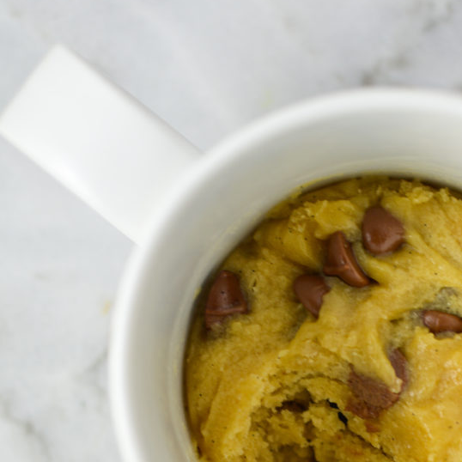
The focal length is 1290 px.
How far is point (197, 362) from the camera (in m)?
0.233
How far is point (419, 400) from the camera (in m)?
0.232
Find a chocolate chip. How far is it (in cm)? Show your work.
Pixel: (224, 299)
Endpoints: (212, 327), (234, 272)
Size in pixels = √((234 - 212)² + (327 - 272)²) = 59 px
True size ≈ 1.0 cm
Depth = focal length · true size / size in pixels = 1290 · 1.0 / 59 = 21.9 cm
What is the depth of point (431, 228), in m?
0.231
